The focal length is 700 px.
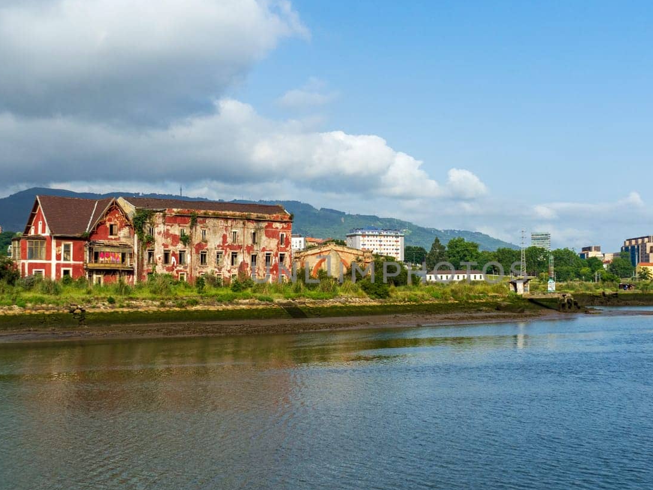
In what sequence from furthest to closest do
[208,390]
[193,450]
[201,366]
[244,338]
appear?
[244,338] → [201,366] → [208,390] → [193,450]

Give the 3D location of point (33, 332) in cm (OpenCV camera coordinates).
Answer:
(-1831, 554, 4533)

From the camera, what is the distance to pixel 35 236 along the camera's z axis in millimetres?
57477

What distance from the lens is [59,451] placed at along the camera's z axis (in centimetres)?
1789

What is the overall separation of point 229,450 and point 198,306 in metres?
36.9

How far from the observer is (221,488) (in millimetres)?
14662

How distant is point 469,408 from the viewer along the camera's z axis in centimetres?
2214

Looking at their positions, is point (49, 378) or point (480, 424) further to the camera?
point (49, 378)

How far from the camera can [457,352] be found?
38.7m

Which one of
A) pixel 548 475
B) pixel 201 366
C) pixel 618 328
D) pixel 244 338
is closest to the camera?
pixel 548 475

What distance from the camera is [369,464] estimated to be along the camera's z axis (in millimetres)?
16037

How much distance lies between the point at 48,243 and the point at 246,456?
145 ft

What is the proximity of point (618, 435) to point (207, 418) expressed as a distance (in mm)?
11986

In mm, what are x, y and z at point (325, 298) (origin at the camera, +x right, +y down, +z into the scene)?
(-73, 4786, 61581)

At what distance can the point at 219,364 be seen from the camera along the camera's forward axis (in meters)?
33.5

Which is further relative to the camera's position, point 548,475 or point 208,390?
point 208,390

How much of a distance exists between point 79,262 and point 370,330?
23.6m

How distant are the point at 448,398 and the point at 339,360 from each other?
11495 mm

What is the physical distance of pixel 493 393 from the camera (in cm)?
2499

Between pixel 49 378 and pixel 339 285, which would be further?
pixel 339 285

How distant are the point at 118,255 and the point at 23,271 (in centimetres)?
720

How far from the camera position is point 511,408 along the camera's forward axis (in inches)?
862

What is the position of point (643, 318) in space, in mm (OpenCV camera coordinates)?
(32527, 7559, 68814)
